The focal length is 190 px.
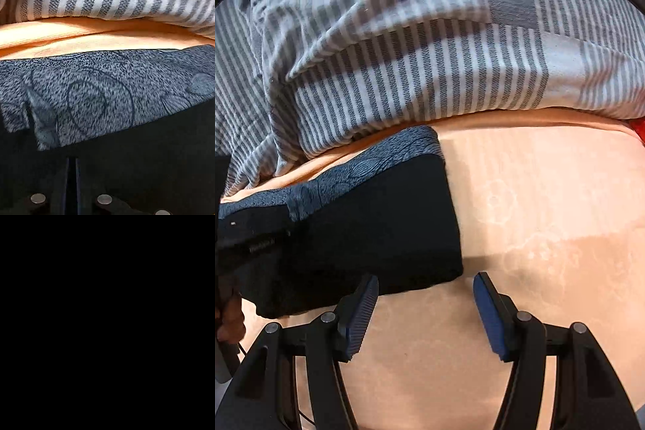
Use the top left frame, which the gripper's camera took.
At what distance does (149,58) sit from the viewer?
0.483 ft

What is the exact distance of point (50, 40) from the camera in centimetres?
15.5

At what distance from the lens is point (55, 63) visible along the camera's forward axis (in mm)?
129

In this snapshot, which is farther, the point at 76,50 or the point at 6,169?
the point at 76,50

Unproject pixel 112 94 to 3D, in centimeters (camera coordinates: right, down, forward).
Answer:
(0.3, -0.9, 12.5)

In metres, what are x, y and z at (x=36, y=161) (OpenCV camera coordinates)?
(-0.047, 0.036, 0.115)

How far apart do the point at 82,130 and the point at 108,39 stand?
0.10m

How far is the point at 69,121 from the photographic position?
0.12 m

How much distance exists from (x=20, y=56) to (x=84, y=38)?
61 mm

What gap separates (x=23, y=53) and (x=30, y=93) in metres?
0.05

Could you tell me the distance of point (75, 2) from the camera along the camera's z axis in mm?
136

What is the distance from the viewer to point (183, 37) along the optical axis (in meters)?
0.21

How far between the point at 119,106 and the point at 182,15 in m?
0.12

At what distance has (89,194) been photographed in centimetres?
8.1

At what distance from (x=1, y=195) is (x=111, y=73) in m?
0.11

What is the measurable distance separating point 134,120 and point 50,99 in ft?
0.20

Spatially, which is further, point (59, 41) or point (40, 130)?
point (59, 41)

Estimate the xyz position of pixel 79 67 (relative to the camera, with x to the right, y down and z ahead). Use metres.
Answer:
(-0.019, -0.028, 0.128)

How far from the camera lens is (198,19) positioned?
16.6 cm

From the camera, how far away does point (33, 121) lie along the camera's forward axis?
0.383 feet

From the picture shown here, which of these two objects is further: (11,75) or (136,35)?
(136,35)
